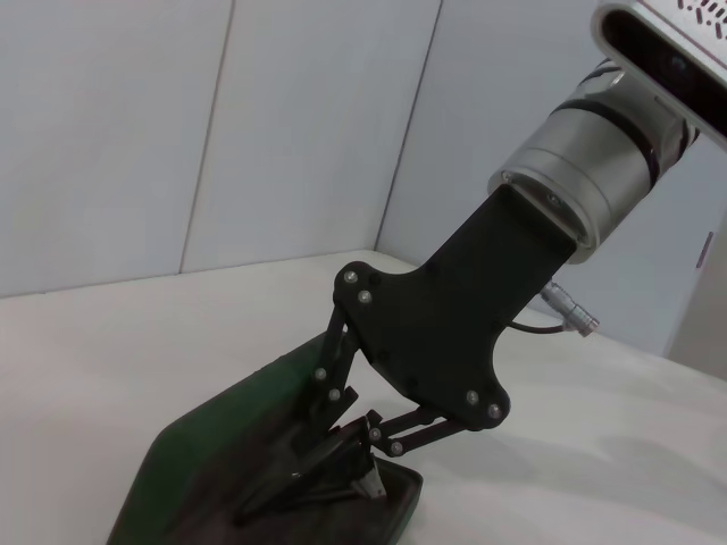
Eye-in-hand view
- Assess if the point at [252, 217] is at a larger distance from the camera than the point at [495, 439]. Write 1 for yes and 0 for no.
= 1
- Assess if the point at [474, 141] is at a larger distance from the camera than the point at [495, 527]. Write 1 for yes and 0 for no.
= 1
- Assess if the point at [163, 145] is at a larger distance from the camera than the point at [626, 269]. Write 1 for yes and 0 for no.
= 0
